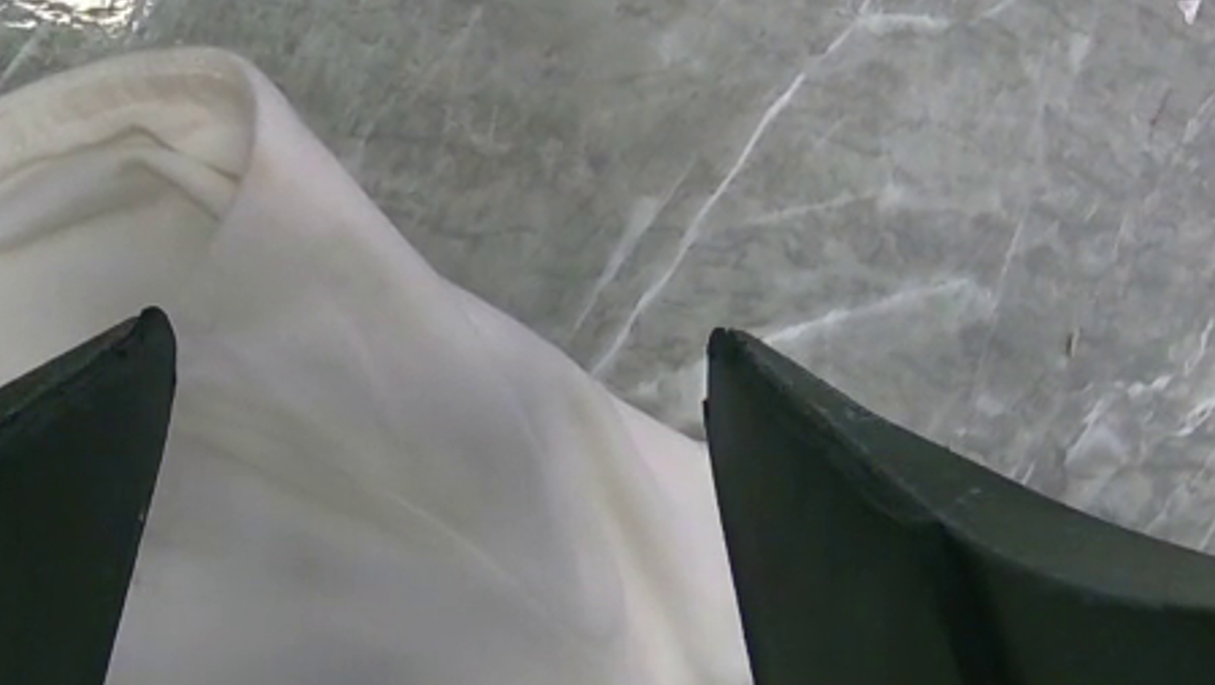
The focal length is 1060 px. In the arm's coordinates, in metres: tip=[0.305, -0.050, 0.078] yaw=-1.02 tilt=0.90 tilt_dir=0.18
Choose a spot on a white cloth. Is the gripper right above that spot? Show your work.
White cloth: at (431, 629)
Spot straight below the gripper: (360, 316)
Gap right in the picture: about 0.026 m
Gap up in the picture: about -0.074 m
Picture right, in the arm's axes = (cos(yaw), sin(yaw)) = (cos(-1.02), sin(-1.02)) = (0.523, -0.852)
Picture up, in the arm's axes = (-sin(yaw), cos(yaw)) = (0.852, 0.523)
Move = gap right * picture right + gap up * picture up = 0.026 * (0.523, -0.852) + (-0.074) * (0.852, 0.523) = (-0.049, -0.061) m
Target = tip + move = (0.305, -0.050) + (-0.049, -0.061) = (0.256, -0.111) m
Length of the move = sqrt((-0.049)^2 + (-0.061)^2) = 0.078 m
Lined up (within 0.02 m)? 0.078 >= 0.02, so no
